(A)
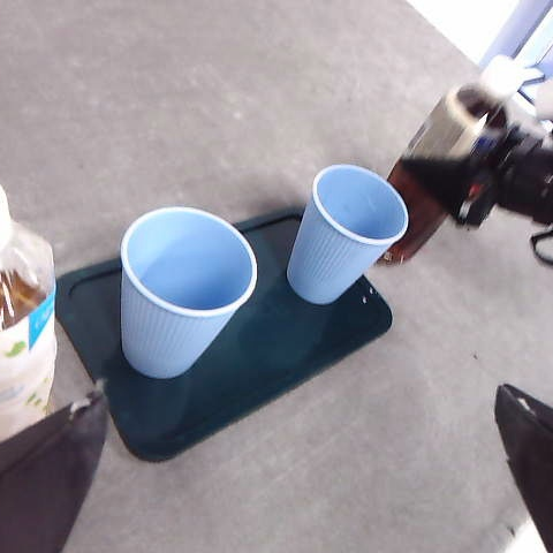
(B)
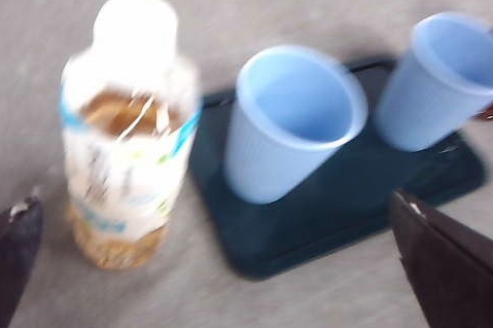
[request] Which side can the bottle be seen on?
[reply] Left
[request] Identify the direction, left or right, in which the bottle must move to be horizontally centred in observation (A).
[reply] Left
